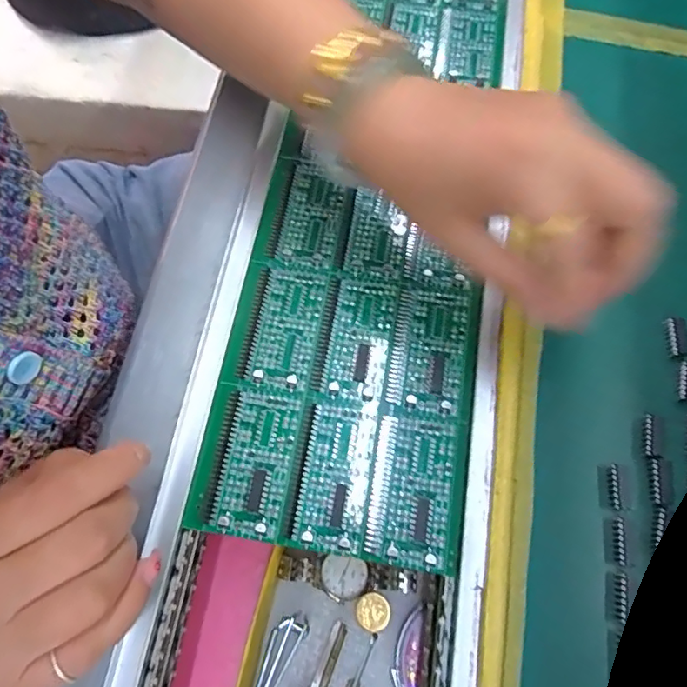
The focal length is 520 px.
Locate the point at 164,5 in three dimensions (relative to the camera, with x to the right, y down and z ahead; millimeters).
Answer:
(-92, -173, 266)

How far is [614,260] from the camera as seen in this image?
19.1 cm

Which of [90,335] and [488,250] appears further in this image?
[90,335]

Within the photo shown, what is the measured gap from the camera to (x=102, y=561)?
181 millimetres

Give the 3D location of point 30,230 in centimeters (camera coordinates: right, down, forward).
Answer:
(-15.5, -5.6, 25.6)

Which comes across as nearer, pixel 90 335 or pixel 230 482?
pixel 230 482

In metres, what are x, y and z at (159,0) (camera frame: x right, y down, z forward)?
(-0.094, -0.176, 0.265)

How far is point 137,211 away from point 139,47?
0.944 feet

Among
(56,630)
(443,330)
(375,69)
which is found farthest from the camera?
(443,330)

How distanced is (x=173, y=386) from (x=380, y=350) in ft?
0.340

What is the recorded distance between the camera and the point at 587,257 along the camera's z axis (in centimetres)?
19.2

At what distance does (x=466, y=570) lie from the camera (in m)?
0.227

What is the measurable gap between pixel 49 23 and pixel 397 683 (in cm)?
75.0

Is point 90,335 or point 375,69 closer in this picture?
point 375,69

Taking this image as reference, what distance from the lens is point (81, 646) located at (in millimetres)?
179

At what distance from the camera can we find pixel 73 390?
283 mm

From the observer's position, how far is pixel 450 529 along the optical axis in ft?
0.776

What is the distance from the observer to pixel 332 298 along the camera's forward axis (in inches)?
10.89

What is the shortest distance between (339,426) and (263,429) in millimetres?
37

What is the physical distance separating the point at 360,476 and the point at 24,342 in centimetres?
17.6

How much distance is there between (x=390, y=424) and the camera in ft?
0.831

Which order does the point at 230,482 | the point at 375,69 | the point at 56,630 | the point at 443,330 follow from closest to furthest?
the point at 56,630
the point at 375,69
the point at 230,482
the point at 443,330

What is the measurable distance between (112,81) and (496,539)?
0.652m
